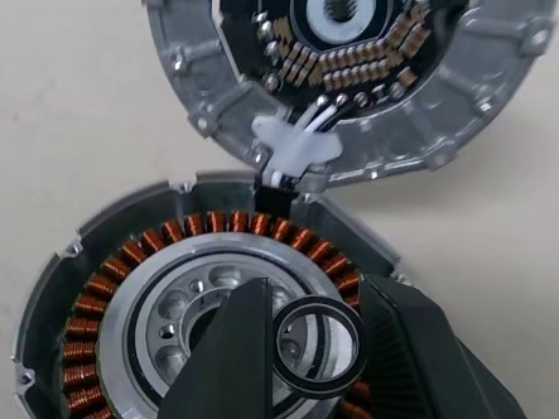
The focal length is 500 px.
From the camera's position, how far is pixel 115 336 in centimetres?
11.5

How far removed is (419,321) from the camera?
77 millimetres

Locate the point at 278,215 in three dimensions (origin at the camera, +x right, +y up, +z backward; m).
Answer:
(-0.001, -0.002, -0.149)

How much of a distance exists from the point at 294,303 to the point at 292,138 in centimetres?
5.3

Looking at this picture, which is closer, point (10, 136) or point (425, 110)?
point (425, 110)

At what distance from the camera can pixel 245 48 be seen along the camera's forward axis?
0.431 ft

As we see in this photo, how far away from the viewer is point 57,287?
0.118m

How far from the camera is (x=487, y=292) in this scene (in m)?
0.161

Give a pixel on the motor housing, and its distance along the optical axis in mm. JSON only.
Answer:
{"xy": [104, 351], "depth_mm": 113}

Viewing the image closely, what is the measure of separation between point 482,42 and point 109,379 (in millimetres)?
118

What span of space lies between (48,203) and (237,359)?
0.408 ft

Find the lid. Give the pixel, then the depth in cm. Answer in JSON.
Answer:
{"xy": [357, 41], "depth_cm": 13.0}

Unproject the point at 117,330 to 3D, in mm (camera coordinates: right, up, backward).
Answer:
(-39, -29, -116)

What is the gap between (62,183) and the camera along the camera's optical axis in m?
0.174

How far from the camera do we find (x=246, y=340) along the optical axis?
75mm

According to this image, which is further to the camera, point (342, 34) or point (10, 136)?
point (10, 136)

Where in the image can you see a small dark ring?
(314,385)

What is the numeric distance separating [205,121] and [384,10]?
54mm

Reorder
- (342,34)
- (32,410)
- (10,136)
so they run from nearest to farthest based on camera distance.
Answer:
1. (32,410)
2. (342,34)
3. (10,136)

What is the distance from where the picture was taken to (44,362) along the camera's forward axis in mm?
108
